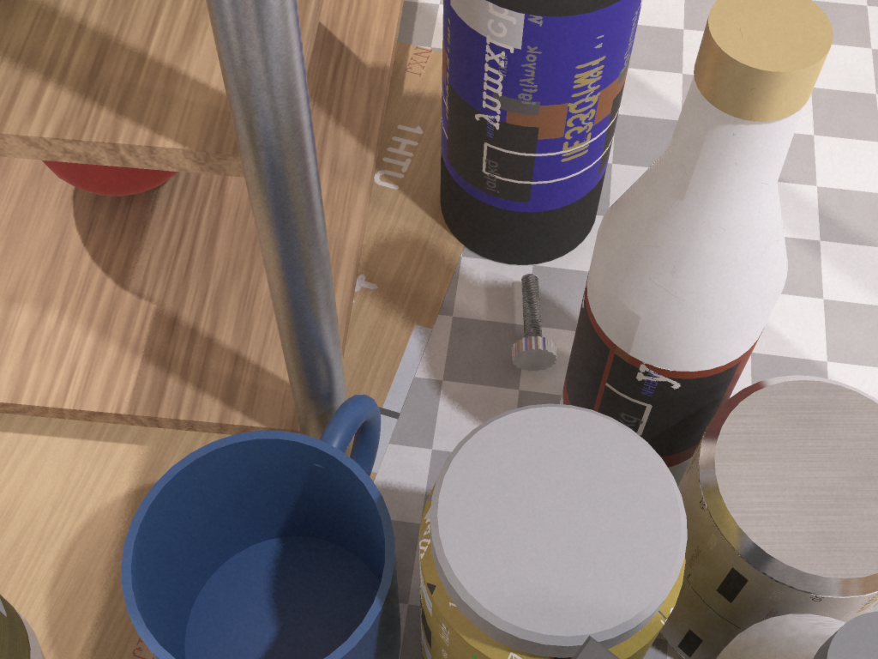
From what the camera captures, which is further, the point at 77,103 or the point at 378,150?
the point at 378,150

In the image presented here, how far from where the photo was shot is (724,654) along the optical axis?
29.3cm

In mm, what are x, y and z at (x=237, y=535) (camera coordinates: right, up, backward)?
(-77, -78, -417)

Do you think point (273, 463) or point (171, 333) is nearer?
point (273, 463)

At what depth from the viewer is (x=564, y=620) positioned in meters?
0.28

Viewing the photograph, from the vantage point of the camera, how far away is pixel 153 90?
1.039ft

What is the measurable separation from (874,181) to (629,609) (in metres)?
0.34

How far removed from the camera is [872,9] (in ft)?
1.98

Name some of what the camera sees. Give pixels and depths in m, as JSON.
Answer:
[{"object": "can", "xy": [778, 512], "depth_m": 0.328}, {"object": "bottle", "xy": [700, 235], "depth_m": 0.307}]

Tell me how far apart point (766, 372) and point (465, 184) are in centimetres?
15.6

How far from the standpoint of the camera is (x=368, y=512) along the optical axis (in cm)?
36.9

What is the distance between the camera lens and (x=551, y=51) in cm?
39.5

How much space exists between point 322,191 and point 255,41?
0.26 metres

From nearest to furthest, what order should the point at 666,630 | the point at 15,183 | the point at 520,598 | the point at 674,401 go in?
the point at 520,598 → the point at 674,401 → the point at 666,630 → the point at 15,183

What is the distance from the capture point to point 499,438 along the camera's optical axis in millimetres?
311

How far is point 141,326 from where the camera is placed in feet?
1.56

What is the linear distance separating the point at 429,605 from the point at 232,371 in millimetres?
181

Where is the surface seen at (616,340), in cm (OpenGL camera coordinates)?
(5.7, -0.3, -35.1)
